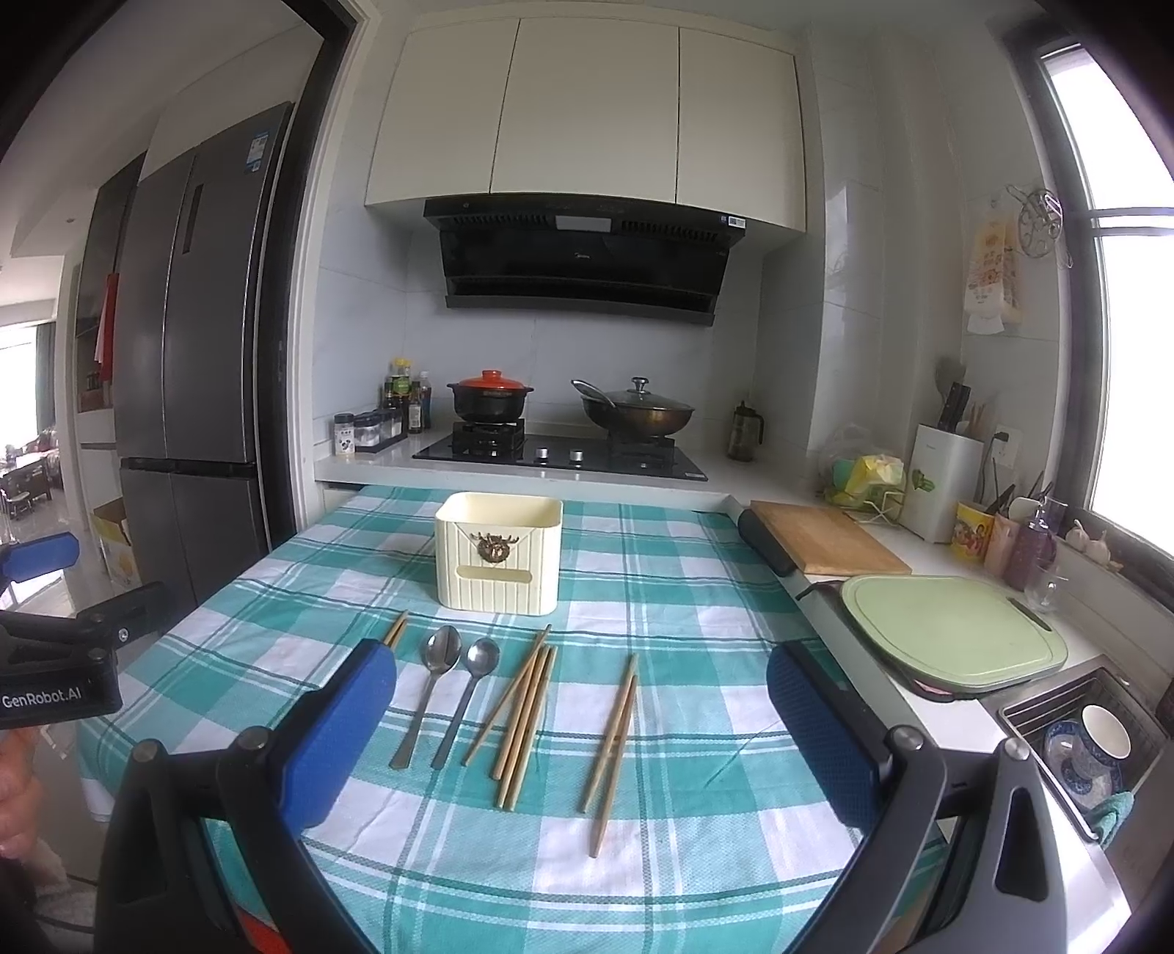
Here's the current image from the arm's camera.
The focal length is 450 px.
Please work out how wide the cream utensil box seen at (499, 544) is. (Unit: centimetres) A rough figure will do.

16 cm

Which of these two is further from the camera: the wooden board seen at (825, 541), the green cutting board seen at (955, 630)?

the wooden board

